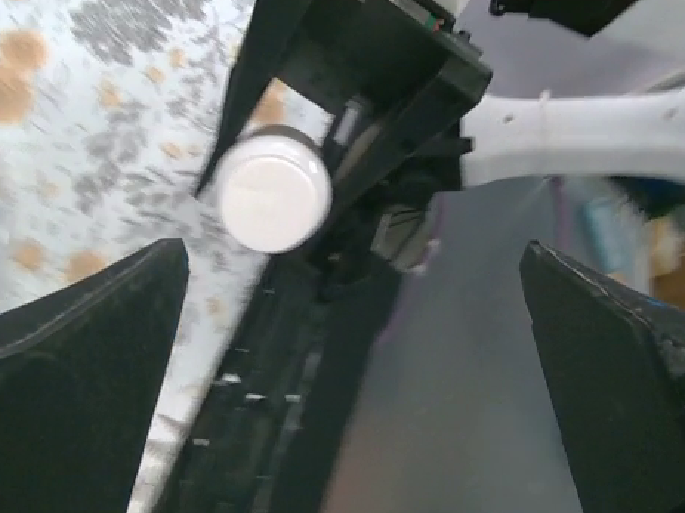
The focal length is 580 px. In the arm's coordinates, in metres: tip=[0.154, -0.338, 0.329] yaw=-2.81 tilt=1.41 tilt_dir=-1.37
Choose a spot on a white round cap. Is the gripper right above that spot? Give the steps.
White round cap: pixel (271, 179)
Spot straight below the gripper: (54, 390)
Error right in the image ≈ 0.011 m
Error up in the image ≈ 0.053 m
Image right, in the arm's axes = (cos(yaw), sin(yaw)) = (cos(-2.81), sin(-2.81)) = (-0.946, -0.326)
Image up, in the arm's axes = (-sin(yaw), cos(yaw)) = (0.326, -0.946)
Move = error right × image right + error up × image up = 0.011 × (-0.946, -0.326) + 0.053 × (0.326, -0.946) = (0.007, -0.054) m
Target = tip + move = (0.154, -0.338) + (0.007, -0.054) = (0.161, -0.392) m
Length of the move = √(0.007² + (-0.054)²) = 0.054 m
Lined up (within 0.02 m)? 0.054 ≥ 0.02, so no
